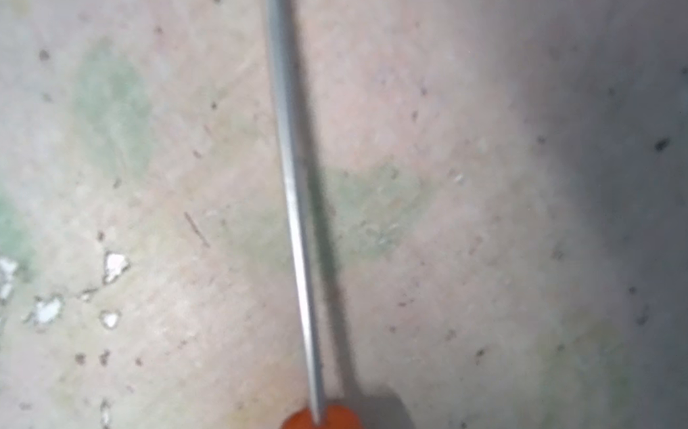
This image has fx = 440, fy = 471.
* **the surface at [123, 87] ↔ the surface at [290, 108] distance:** 3cm
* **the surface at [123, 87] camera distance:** 8cm
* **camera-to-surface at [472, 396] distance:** 8cm
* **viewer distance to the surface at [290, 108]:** 8cm
